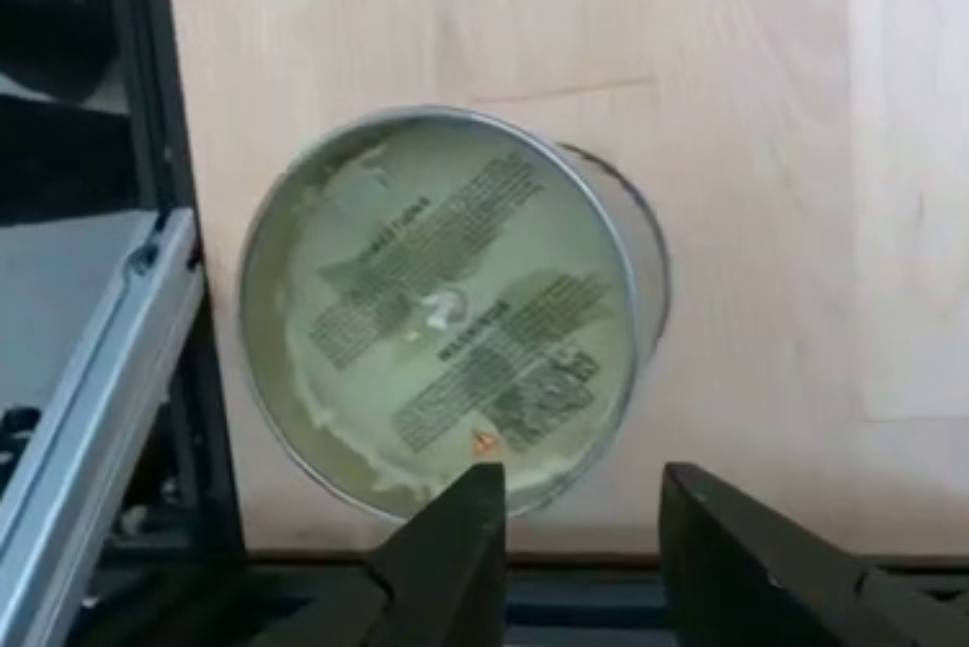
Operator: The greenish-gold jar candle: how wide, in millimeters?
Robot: I'd put it at 78 millimeters.
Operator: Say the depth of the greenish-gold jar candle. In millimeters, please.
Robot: 160 millimeters.
